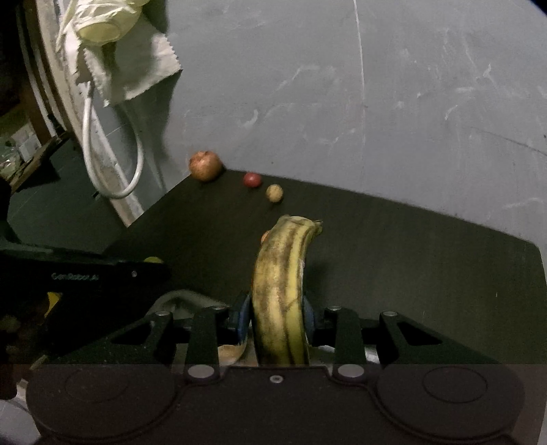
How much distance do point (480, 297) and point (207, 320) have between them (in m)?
0.30

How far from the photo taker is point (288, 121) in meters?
0.37

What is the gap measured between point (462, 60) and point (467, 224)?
0.23 metres

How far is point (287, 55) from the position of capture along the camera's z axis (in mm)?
291

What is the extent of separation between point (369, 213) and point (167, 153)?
510 millimetres

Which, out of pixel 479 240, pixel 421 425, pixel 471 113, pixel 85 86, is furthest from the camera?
pixel 85 86

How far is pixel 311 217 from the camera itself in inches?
14.45

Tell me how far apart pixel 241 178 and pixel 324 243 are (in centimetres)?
23.0

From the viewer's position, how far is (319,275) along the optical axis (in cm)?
29.3

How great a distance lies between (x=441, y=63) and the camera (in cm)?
19.8

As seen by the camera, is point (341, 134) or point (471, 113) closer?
point (471, 113)

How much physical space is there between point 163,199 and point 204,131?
160mm

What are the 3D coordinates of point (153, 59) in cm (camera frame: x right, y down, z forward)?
(-23.2, -33.3, 35.5)

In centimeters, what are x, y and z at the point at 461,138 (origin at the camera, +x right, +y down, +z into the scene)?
(23.5, -12.4, 24.5)

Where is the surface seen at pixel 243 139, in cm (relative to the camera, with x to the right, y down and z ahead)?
(-6.1, -17.7, 44.3)

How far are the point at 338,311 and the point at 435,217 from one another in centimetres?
31.5

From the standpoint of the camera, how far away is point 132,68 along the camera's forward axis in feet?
1.17

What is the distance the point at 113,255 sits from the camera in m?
0.38

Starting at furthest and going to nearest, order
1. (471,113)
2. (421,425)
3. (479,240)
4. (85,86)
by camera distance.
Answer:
(85,86), (479,240), (471,113), (421,425)

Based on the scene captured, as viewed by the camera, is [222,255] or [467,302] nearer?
[467,302]

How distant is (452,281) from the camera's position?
0.25 metres

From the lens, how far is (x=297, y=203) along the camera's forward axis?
0.40 m
